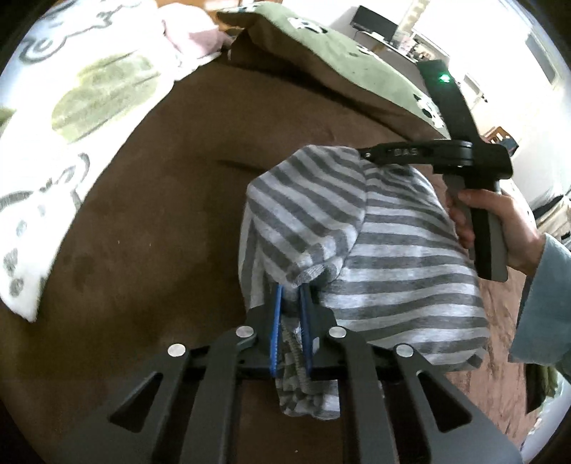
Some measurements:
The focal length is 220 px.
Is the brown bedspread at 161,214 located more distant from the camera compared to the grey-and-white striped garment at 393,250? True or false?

True

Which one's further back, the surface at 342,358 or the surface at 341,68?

surface at 341,68

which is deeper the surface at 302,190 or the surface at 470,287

surface at 302,190

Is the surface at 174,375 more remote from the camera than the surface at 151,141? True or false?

False

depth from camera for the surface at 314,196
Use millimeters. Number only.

168

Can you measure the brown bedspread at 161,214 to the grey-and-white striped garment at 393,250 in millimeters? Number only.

208

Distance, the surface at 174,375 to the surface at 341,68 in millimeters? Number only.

589

